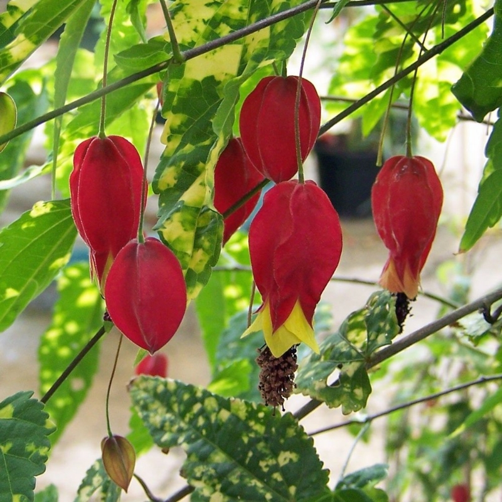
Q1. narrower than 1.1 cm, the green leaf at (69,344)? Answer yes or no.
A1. No.

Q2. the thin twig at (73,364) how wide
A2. The width across the thin twig at (73,364) works out to 0.2 cm.

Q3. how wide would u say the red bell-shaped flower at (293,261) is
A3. The width of the red bell-shaped flower at (293,261) is 2.2 cm.

